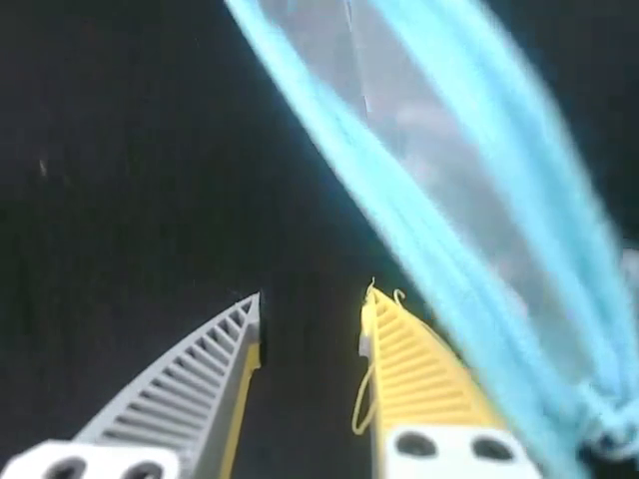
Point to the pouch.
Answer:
(439,150)

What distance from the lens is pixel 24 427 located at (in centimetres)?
26.4

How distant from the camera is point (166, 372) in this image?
0.310 feet

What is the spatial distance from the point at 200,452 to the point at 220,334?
0.035 metres

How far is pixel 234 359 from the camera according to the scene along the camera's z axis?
0.100 metres

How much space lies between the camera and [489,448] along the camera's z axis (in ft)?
0.248

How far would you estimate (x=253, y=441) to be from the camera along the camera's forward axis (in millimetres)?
245

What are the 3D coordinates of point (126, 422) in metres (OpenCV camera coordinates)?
(-0.034, 0.032, 0.080)

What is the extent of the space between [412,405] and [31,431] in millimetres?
267

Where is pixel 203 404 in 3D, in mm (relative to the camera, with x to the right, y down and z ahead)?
(-22, 31, 87)

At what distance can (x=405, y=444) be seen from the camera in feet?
0.252

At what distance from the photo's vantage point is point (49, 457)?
0.223 feet

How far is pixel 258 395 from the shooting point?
0.824 ft
